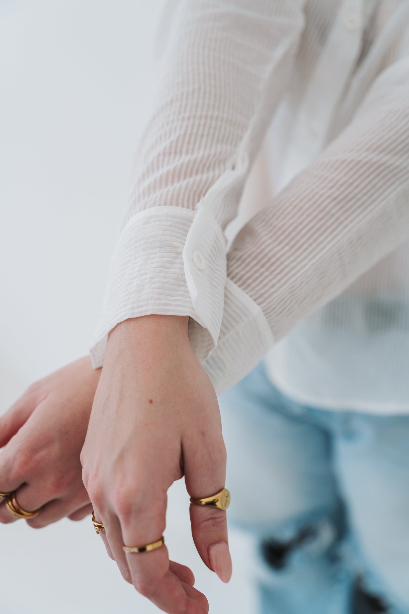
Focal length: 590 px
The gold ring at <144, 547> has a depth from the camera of 28 centimetres.
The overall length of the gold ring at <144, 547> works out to 2 centimetres.
